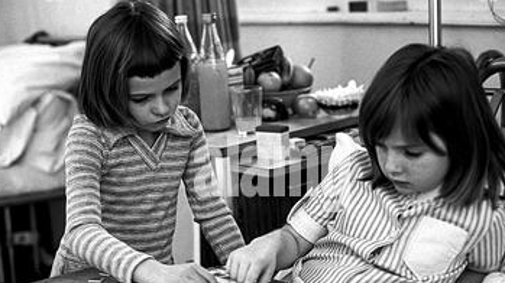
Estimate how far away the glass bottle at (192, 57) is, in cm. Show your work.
Edges: (185, 14), (198, 116)
Actual size ≈ 29.8 cm
Size in pixels = sqrt((198 - 185)^2 + (116 - 14)^2) = 103 px
Focal length ≈ 950 px
Depth = focal length * actual size / size in pixels = 950 * 29.8 / 103 = 274.9 cm
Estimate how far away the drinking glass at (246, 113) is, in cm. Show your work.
Edges: (242, 86), (242, 135)
Actual size ≈ 13.6 cm
Size in pixels = 135 - 86 = 49 px
Depth = focal length * actual size / size in pixels = 950 * 13.6 / 49 = 263.7 cm
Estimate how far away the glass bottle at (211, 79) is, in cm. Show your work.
Edges: (207, 13), (217, 131)
Actual size ≈ 34.0 cm
Size in pixels = sqrt((217 - 207)^2 + (131 - 13)^2) = 118 px
Depth = focal length * actual size / size in pixels = 950 * 34.0 / 118 = 273.7 cm
